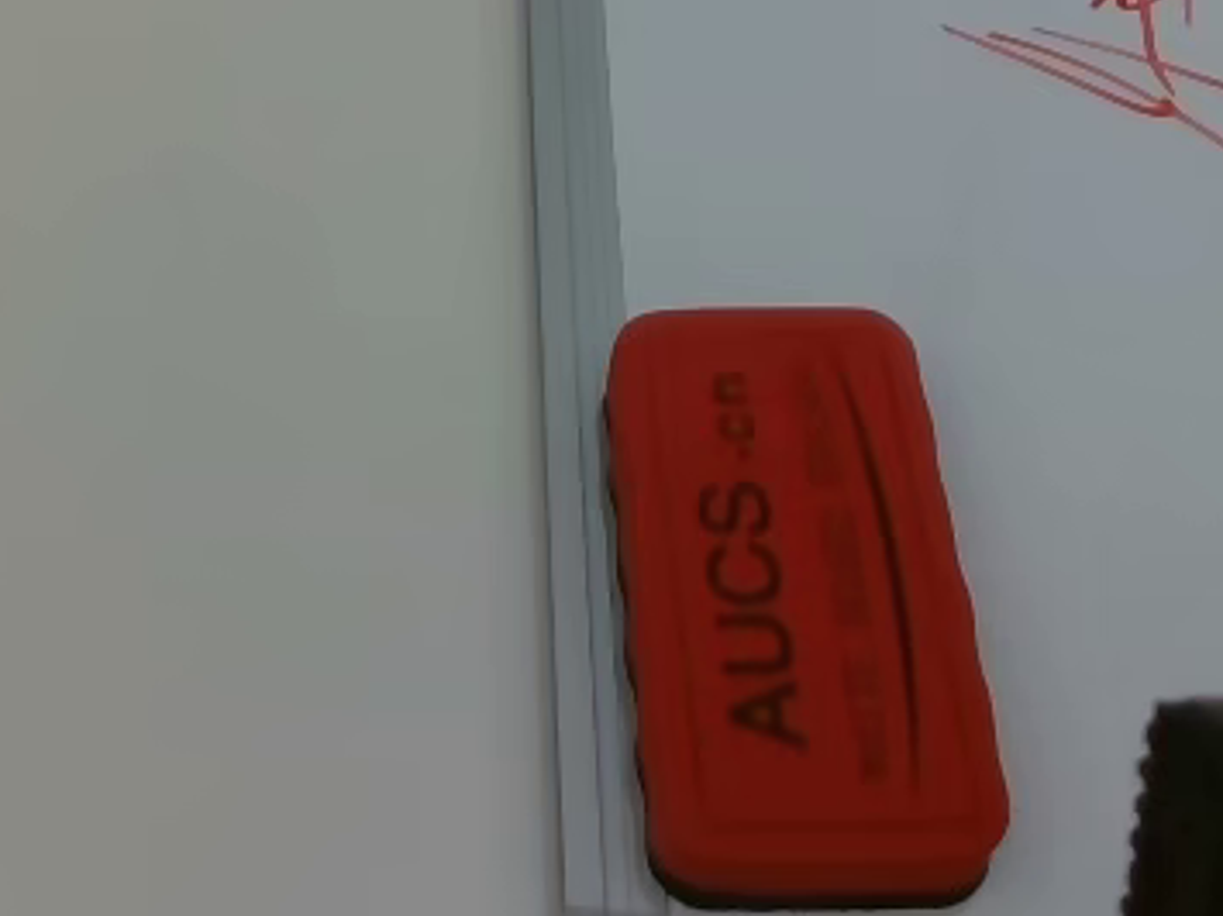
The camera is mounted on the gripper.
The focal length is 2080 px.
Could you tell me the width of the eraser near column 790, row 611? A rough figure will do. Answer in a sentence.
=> The real-world width of the eraser near column 790, row 611 is close to 5 cm.
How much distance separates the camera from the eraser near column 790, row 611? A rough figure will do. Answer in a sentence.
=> The distance between the lens and the eraser near column 790, row 611 is 34 cm.
